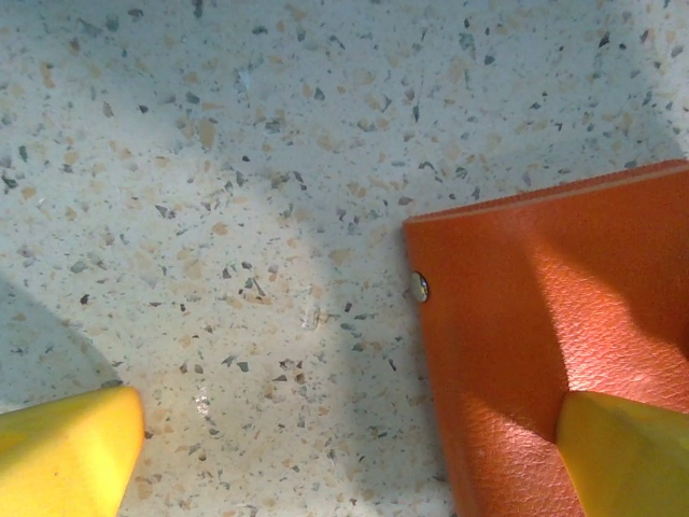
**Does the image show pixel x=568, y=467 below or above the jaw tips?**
In the image, pixel x=568, y=467 is below the jaw tips.

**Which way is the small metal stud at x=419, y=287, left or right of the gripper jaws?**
That's right.

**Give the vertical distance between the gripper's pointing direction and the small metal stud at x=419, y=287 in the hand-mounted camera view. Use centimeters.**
About 3 cm up.

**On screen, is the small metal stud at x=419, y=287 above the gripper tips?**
Yes.

